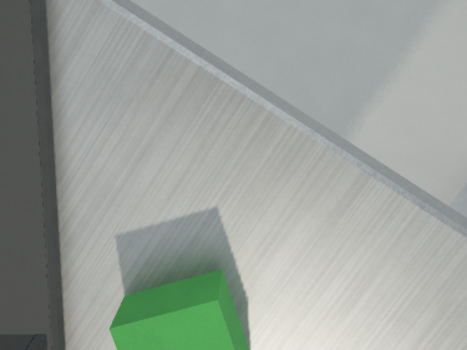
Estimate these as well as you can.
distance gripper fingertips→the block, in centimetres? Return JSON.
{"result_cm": 7.0}
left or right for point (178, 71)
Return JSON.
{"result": "left"}
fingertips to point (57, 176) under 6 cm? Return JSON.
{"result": false}
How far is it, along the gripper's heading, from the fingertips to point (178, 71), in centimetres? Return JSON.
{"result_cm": 7.5}
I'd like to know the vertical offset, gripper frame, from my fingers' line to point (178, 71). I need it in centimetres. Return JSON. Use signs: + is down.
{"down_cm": -4.4}
